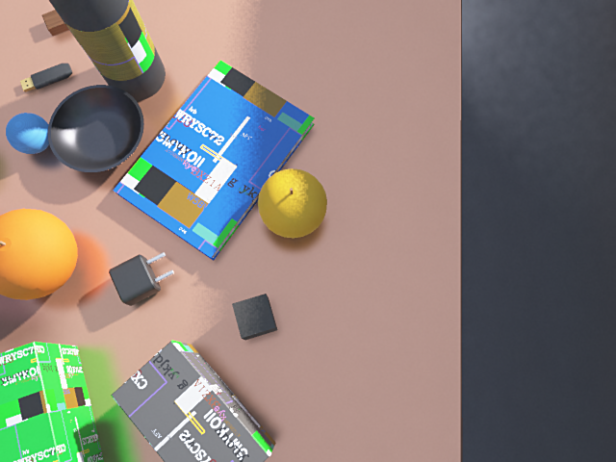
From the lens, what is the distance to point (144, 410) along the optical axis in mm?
394

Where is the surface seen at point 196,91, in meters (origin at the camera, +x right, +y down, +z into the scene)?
(-0.112, -0.141, 0.527)

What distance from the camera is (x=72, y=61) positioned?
553 mm

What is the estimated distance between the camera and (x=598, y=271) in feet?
1.537

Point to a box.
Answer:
[191,411]

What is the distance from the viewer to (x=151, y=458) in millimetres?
452

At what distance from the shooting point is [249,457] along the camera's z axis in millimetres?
385

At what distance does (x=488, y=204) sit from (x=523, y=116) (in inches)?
6.18

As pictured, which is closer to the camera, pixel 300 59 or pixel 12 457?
pixel 12 457

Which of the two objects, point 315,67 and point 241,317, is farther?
point 315,67

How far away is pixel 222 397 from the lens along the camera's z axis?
0.402 metres

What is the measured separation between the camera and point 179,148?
511 millimetres

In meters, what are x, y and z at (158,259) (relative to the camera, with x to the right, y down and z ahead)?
(-0.139, 0.026, 0.483)

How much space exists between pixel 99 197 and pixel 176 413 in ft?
0.767

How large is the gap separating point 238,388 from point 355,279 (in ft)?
0.478

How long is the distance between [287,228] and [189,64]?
22.5cm

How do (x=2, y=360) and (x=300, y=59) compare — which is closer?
(x=2, y=360)

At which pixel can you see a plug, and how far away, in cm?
[46,77], 53.9 cm

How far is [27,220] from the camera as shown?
0.437 metres
